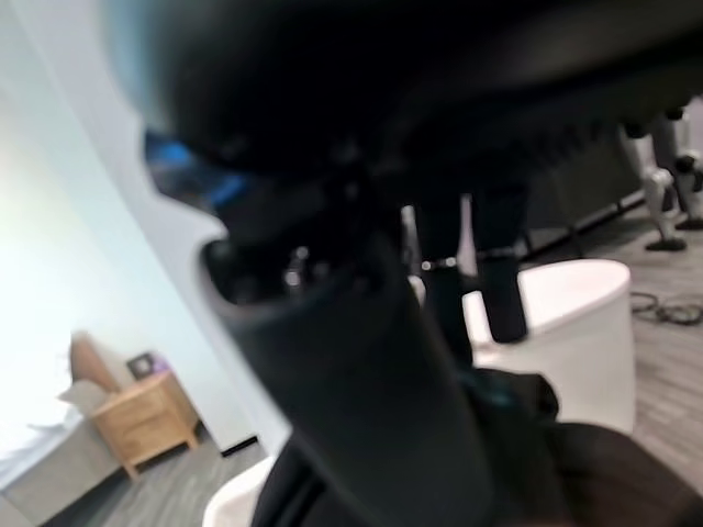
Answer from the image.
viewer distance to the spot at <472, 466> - 7.3cm
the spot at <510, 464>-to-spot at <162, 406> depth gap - 159.8cm
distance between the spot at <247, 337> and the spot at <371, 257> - 2.9cm
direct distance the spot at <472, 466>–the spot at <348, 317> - 4.4cm
